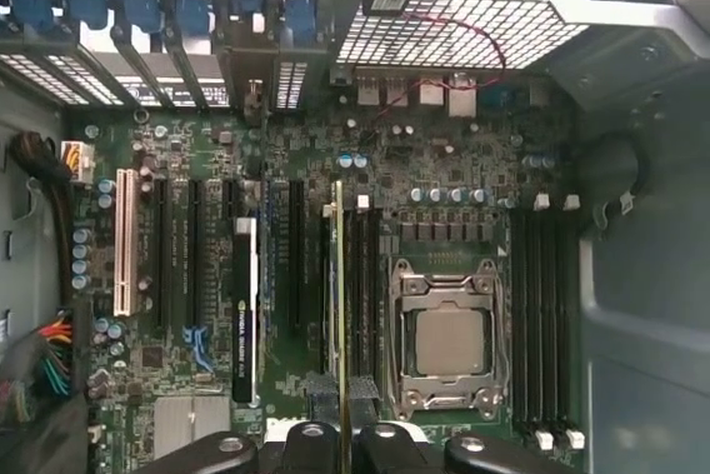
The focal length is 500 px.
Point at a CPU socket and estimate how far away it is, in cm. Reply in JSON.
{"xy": [448, 364], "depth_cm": 30.7}
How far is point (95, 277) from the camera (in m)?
0.297
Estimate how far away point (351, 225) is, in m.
0.303
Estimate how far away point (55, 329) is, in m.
0.260
